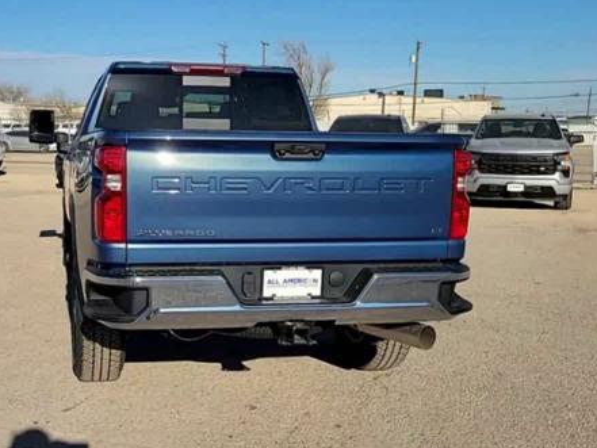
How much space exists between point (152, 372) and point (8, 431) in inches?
45.1

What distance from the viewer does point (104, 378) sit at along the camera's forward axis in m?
4.60

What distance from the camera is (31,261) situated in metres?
8.58

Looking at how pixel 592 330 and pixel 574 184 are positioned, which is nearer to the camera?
pixel 592 330

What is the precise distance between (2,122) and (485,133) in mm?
52769

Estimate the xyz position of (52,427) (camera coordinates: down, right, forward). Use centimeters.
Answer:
(109, -133, 400)

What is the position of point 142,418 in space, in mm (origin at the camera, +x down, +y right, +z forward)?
(1086, -867, 4160)

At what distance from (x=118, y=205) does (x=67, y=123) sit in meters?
42.8

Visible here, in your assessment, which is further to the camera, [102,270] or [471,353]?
[471,353]

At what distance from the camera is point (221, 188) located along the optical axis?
3743 millimetres

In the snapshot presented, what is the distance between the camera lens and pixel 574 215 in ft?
47.5

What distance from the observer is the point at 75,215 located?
4647mm

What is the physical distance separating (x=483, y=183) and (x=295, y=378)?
10681mm

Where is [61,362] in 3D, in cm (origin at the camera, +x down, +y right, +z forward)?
(94, -161, 504)

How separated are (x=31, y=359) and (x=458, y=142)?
10.4 feet

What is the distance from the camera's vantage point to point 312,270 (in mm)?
3949

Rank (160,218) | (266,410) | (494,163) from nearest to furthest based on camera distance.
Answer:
(160,218) → (266,410) → (494,163)

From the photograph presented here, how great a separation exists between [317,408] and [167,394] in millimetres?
915

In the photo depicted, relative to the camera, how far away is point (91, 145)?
392cm

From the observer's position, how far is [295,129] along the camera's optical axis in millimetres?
6101

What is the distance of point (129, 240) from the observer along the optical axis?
11.9ft

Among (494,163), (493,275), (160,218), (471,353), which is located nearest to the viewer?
(160,218)
